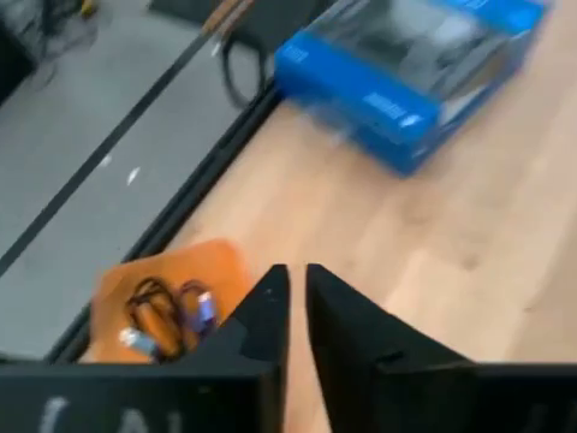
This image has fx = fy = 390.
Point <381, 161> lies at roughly 0.38 m from the camera.
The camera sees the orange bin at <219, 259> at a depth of 0.32 m.
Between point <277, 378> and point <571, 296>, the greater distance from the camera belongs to point <571, 296>.
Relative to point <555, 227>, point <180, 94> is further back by 1.36 m.
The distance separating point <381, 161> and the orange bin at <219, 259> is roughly 0.18 m.
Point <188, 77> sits 1.73 m from the camera.
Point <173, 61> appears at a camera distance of 1.81 m.
